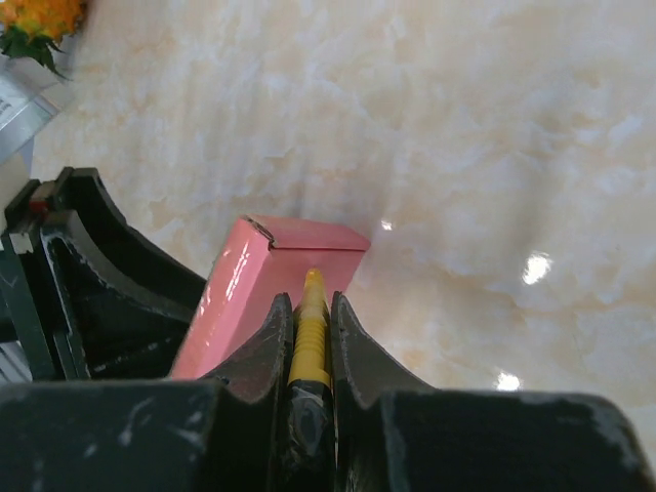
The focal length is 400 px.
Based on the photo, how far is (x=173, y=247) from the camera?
1.148ft

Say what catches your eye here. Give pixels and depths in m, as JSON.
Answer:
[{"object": "yellow utility knife", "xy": [310, 338], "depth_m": 0.107}]

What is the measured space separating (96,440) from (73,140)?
544 mm

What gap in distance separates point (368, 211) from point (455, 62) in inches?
3.60

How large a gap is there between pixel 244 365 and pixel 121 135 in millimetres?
400

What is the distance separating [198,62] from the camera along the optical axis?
0.34m

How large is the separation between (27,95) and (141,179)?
0.764ft

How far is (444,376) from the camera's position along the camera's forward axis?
20.9 centimetres

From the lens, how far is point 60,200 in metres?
0.20

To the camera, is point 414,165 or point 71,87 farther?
point 71,87

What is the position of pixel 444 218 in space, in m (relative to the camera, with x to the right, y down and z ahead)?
(0.061, -0.016, 0.210)

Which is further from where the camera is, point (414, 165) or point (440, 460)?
point (414, 165)

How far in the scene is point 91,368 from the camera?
19.4cm

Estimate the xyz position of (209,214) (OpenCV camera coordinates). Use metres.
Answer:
(-0.095, -0.028, 0.322)

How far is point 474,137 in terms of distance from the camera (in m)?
0.20

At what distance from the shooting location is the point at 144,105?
1.254 ft

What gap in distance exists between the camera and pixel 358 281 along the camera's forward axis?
0.789 ft

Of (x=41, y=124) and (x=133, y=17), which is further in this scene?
(x=133, y=17)
